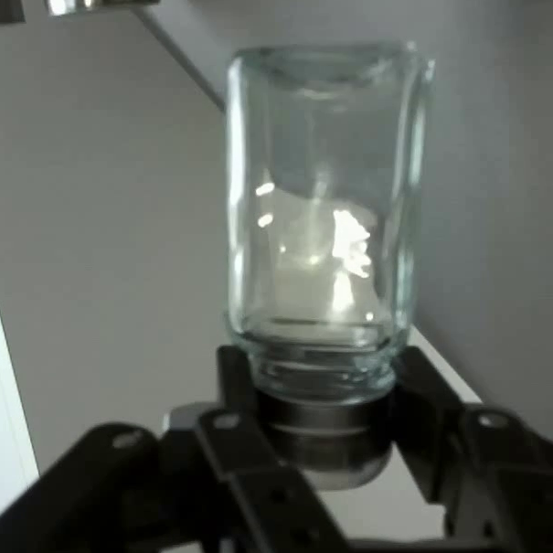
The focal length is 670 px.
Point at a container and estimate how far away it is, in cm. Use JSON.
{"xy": [330, 196], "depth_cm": 14.3}
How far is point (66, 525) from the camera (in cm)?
9.6
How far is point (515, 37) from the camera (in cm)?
20.4
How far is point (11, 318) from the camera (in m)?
0.455
